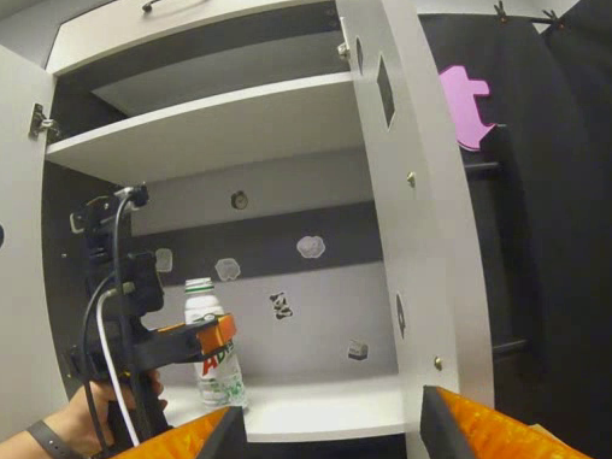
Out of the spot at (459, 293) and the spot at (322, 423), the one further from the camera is the spot at (322, 423).
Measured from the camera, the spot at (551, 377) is 750 mm away.
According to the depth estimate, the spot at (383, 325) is 679 mm from the camera.
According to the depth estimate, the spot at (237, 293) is 723 mm from the camera.
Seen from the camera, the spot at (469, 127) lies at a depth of 882 mm.
